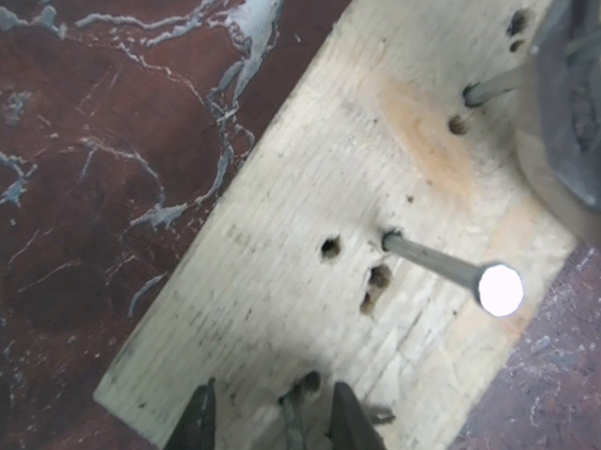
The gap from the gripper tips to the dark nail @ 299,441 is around 1.1 cm.
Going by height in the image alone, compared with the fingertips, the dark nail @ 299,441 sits lower.
